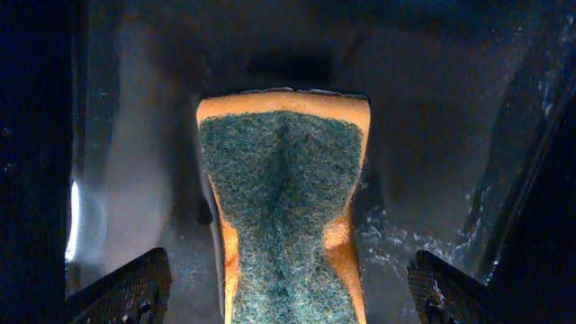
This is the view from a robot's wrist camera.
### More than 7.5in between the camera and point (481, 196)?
no

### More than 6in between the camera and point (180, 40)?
no

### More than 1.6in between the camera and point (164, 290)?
yes

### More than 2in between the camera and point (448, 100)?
yes

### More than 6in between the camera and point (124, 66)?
no

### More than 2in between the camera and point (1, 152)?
yes

